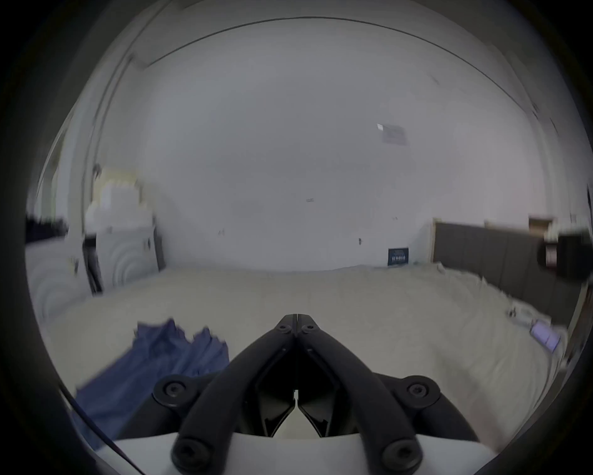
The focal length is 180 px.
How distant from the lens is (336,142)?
1.091m

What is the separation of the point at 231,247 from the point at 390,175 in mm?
1258

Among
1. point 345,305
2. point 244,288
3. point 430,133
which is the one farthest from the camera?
point 430,133

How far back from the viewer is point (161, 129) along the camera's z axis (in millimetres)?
1103

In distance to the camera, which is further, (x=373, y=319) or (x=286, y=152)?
(x=286, y=152)

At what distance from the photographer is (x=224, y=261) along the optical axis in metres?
1.238

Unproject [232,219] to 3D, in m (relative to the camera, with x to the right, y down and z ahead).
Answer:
(-0.447, -0.130, 1.193)

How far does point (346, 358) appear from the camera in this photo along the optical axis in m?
0.063

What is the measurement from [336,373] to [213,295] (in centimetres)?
79.4

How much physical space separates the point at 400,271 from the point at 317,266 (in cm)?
55.8

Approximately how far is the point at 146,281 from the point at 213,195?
0.737 metres

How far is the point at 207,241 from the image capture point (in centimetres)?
122.5

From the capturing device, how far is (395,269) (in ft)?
3.404

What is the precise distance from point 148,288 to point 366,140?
63.63 inches

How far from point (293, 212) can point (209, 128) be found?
3.066 feet

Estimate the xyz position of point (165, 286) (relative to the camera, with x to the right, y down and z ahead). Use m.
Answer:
(-0.689, 0.254, 0.744)

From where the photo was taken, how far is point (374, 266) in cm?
115.0

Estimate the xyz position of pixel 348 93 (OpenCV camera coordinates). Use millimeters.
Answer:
(396, -1099, 1024)

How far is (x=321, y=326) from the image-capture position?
51.9cm

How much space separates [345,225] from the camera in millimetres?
1166

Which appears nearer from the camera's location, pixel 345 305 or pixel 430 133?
pixel 345 305

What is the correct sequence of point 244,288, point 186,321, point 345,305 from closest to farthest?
point 186,321 → point 345,305 → point 244,288

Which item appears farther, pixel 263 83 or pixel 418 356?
pixel 263 83
